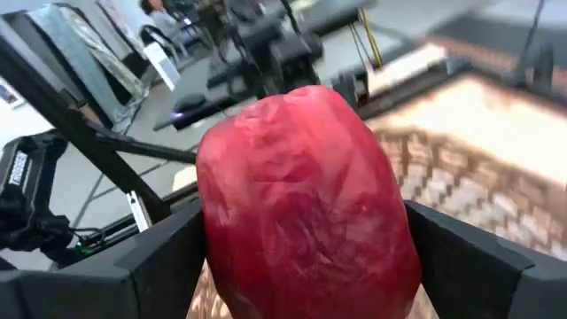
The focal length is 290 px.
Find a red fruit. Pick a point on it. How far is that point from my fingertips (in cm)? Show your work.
Where the fingertips would meet: pixel (309, 210), depth ≈ 10.9 cm
Red fruit: pixel (312, 256), depth ≈ 7.8 cm
Forward = object depth − fingertip depth = 7.8 − 10.9 = -3.1 cm
Right of the fingertips ≈ -0.2 cm
Down from the fingertips ≈ 0.8 cm
Total distance = √(forward² + right² + down²) = √((-3.1)² + (-0.2)² + 0.8²) = 3.2 cm
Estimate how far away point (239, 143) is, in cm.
8.6
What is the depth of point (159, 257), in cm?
6.8
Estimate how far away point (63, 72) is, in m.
3.539
